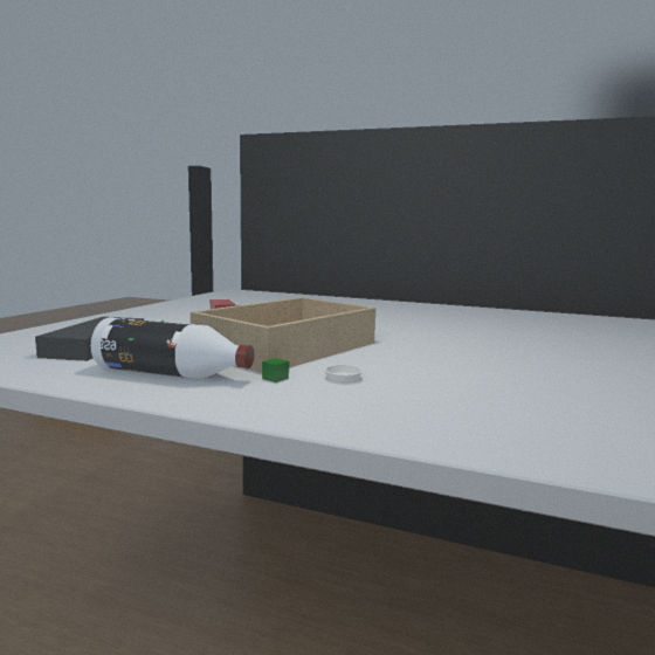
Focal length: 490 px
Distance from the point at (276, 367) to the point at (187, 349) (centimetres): 11.2 centimeters
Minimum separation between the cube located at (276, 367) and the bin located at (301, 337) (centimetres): 1.1 centimeters
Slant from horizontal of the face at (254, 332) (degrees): 89°
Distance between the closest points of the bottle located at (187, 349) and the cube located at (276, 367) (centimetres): 1.1 centimeters
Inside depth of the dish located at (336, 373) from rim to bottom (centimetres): 1.0 centimeters
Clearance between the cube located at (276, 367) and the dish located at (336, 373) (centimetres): 4.7 centimeters
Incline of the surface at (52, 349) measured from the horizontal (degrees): 90°
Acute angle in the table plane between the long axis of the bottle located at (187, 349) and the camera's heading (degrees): 74°
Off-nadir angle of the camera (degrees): 79°
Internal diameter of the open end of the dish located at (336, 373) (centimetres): 4.6 centimeters
